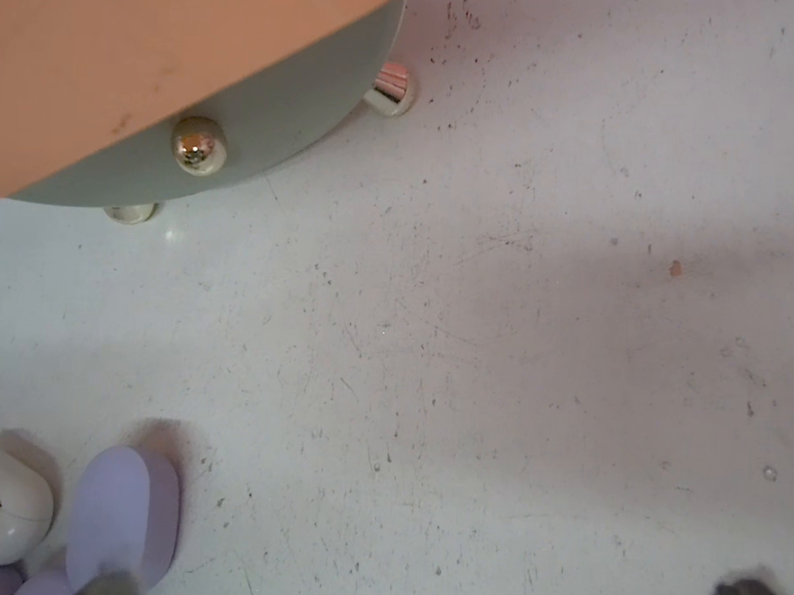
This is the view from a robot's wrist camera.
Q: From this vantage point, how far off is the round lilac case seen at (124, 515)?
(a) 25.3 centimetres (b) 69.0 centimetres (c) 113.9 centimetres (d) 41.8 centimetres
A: (a) 25.3 centimetres
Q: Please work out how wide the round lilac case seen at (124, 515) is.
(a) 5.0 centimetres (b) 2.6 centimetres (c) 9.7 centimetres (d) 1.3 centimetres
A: (a) 5.0 centimetres
